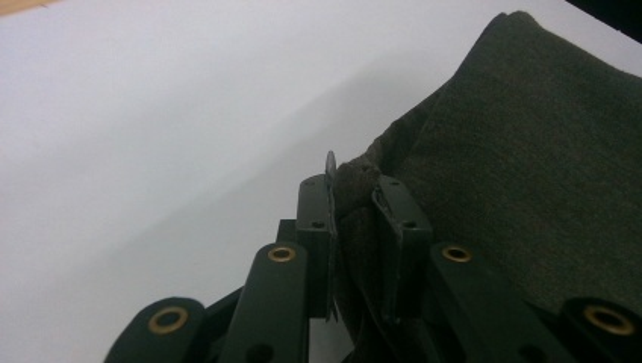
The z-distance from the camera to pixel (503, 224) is 12cm.
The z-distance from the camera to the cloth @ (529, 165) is 13cm.
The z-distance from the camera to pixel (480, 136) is 14cm.
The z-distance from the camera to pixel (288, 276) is 6cm.
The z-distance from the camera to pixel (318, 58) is 23cm.
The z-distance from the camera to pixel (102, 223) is 15cm.
